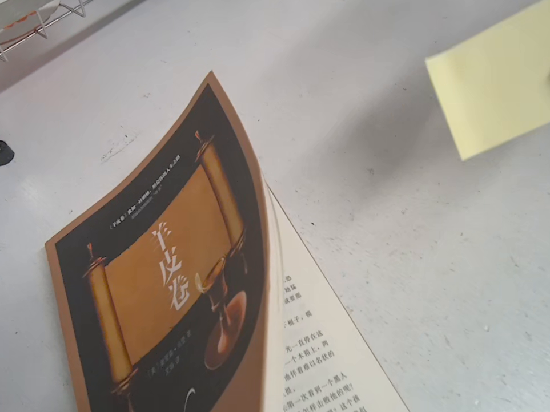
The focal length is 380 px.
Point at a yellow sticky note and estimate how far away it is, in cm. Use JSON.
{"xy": [497, 85], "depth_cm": 18.3}
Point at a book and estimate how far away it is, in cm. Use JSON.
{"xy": [211, 333], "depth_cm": 16.4}
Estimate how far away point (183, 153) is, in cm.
22.2
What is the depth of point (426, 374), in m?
0.203
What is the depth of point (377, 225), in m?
0.251
